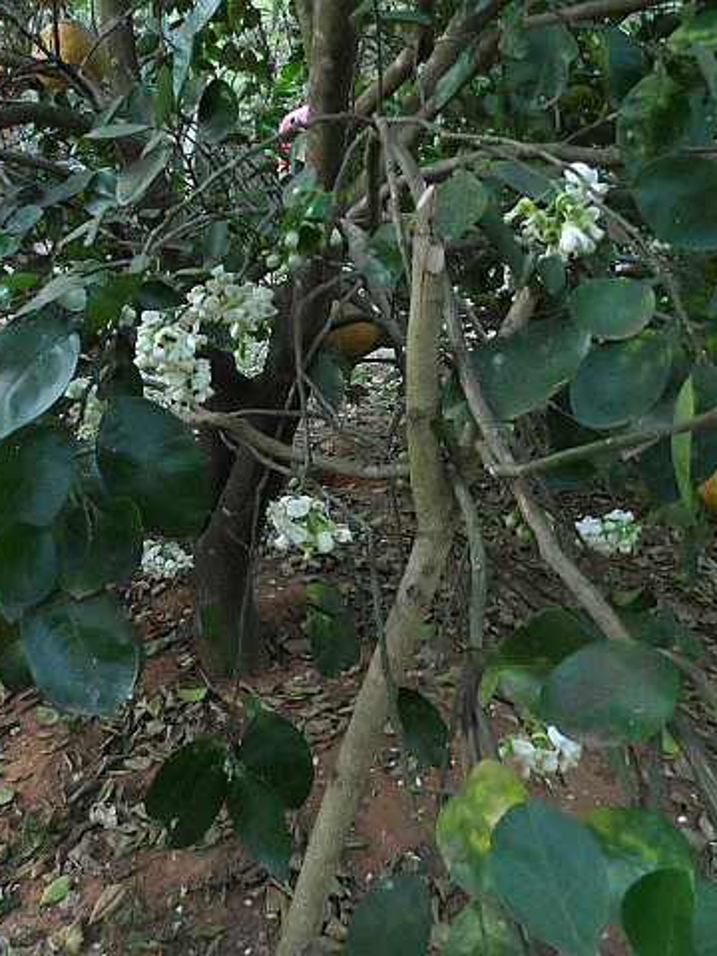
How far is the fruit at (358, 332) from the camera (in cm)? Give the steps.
Endpoints: (335, 307), (388, 345)
Physical span ~ 14.0 cm
Apparent span = sqrt((388 - 335)**2 + (345 - 307)**2) = 65 px
Focal length ~ 880 px
Distance = focal length * physical span / apparent span = 880 * 14.0 / 65 = 189.5 cm
